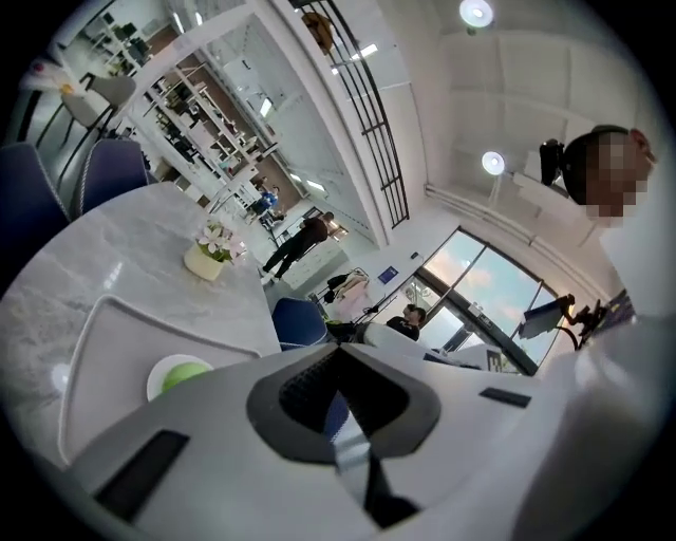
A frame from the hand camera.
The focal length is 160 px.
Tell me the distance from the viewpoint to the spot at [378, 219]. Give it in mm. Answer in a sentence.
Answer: In camera coordinates, the spot at [378, 219] has a depth of 3529 mm.
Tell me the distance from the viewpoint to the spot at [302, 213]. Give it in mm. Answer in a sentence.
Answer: In camera coordinates, the spot at [302, 213] has a depth of 5245 mm.
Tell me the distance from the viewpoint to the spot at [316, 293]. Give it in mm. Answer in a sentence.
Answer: In camera coordinates, the spot at [316, 293] has a depth of 3841 mm.
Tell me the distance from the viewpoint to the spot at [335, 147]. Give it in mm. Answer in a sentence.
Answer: In camera coordinates, the spot at [335, 147] has a depth of 2340 mm.
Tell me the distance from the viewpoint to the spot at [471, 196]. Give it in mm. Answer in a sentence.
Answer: In camera coordinates, the spot at [471, 196] has a depth of 3282 mm.
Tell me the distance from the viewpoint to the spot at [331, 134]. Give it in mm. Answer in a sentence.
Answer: In camera coordinates, the spot at [331, 134] has a depth of 2133 mm.
